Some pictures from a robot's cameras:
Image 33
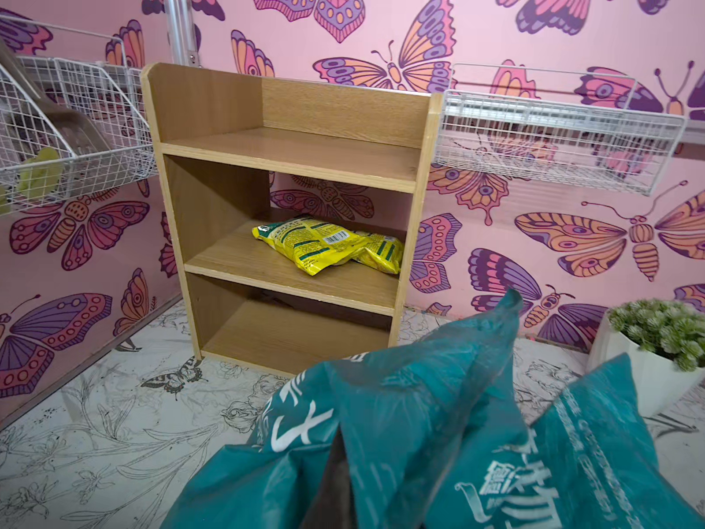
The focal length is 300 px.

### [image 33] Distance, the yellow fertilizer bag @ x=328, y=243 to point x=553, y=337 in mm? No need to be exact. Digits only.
548

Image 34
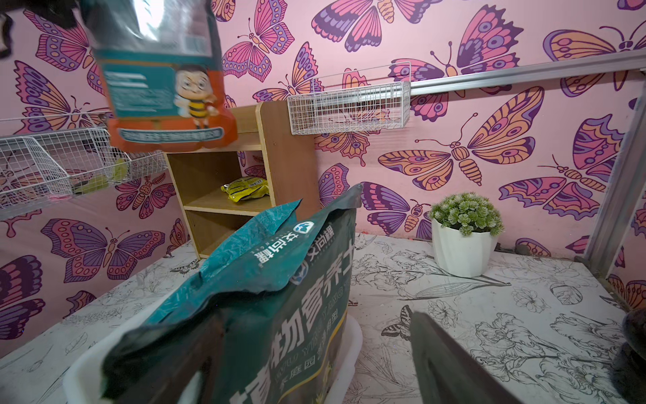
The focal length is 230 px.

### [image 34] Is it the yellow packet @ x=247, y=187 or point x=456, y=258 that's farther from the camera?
yellow packet @ x=247, y=187

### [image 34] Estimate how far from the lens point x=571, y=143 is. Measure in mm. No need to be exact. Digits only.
506

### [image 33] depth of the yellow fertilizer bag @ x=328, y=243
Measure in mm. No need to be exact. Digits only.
425

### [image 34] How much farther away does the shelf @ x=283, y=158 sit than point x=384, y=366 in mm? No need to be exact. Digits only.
167

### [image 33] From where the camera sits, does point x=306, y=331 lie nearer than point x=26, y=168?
Nope.

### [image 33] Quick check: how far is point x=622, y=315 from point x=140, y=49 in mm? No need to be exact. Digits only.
919

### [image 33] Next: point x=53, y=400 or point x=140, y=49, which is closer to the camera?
point x=53, y=400

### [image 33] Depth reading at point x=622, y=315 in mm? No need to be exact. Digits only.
442

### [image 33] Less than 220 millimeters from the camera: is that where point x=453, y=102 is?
Nope.

